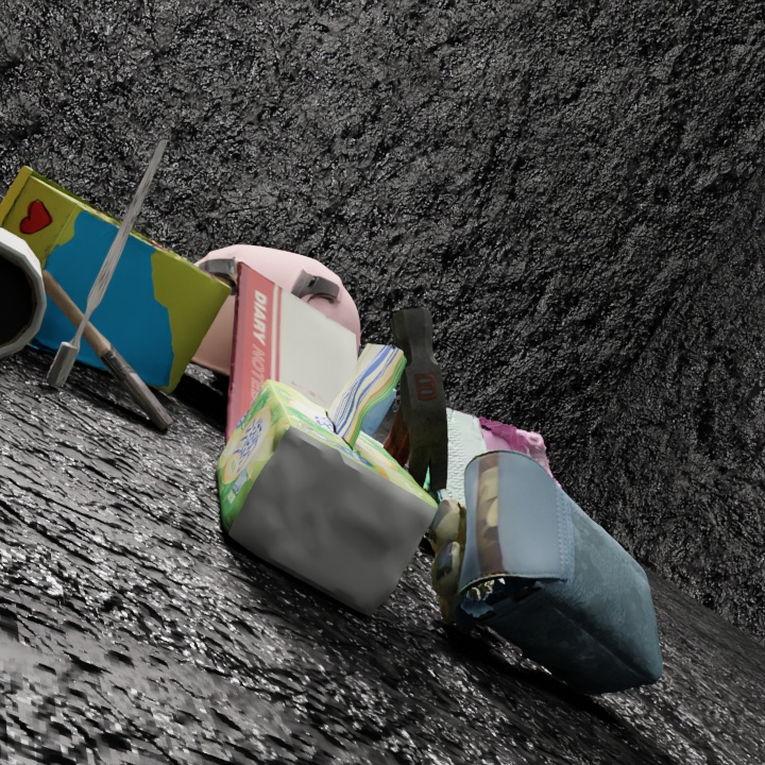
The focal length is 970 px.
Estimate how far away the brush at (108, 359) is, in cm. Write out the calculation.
Edges: (43, 276), (169, 427)
Real size across the line of sight ~ 14.6 cm
Size in the image = sqrt((169 - 43)**2 + (427 - 276)**2) = 197 px
Depth = focal length * real size / size in the image = 970 * 14.6 / 197 = 71.9 cm
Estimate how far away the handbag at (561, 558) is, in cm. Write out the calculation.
Edges: (437, 553), (661, 674)
Real size across the line of sight ~ 17.8 cm
Size in the image = sqrt((661 - 437)**2 + (674 - 553)**2) = 255 px
Depth = focal length * real size / size in the image = 970 * 17.8 / 255 = 67.7 cm
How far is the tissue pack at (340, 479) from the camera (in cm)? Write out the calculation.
Edges: (369, 344), (369, 614)
Real size across the line of sight ~ 17.4 cm
Size in the image = 614 - 344 = 270 px
Depth = focal length * real size / size in the image = 970 * 17.4 / 270 = 62.5 cm
